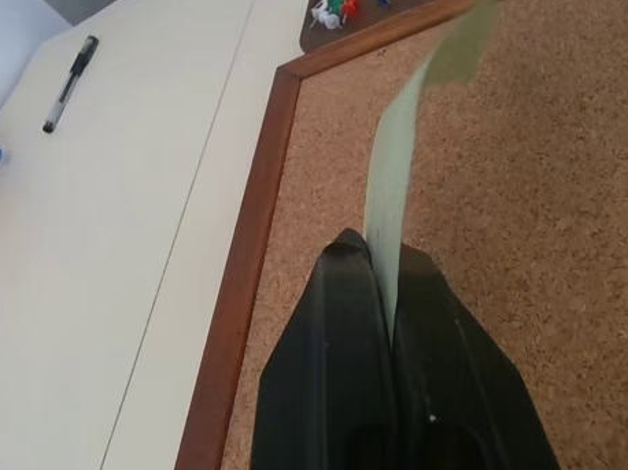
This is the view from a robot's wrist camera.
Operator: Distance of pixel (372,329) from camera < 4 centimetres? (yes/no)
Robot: No
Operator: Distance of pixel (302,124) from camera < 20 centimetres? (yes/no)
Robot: No
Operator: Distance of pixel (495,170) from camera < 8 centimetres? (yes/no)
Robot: No
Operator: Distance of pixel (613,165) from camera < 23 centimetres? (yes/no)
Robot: Yes
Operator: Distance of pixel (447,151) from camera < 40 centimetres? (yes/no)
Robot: Yes
